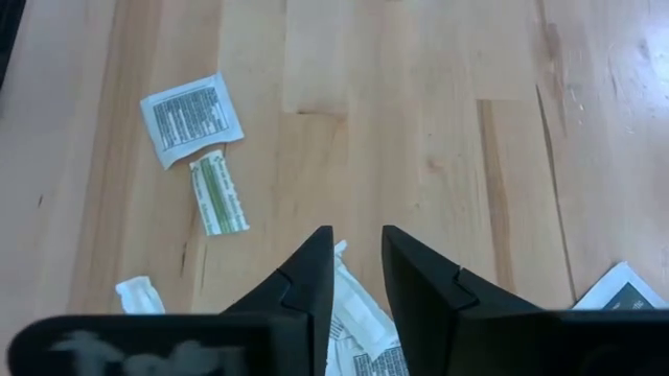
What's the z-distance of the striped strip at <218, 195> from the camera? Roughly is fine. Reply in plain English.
The depth is 21 cm.
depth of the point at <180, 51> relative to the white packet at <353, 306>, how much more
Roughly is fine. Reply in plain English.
4 cm more distance.
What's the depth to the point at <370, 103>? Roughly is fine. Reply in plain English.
Around 23 cm.
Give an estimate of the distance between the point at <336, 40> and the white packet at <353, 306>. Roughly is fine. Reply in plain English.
Somewhere around 18 cm.
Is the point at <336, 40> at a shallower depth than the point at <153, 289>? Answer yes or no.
No
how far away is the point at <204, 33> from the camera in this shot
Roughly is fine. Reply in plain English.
That's 24 cm.
